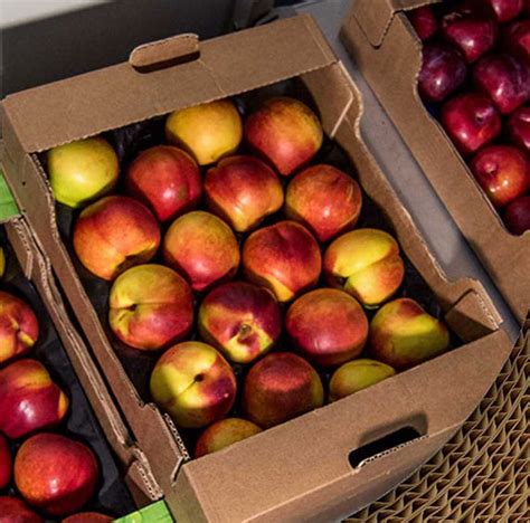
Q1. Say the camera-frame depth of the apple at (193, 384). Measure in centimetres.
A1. 129.7 cm.

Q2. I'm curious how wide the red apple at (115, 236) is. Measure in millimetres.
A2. 72 mm.

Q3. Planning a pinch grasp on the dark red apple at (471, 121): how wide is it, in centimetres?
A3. 5.3 cm.

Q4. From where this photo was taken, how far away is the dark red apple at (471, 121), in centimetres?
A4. 151.9 cm.

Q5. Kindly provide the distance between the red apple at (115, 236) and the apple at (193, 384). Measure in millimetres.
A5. 144 mm.

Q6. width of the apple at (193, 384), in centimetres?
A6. 7.1 cm.

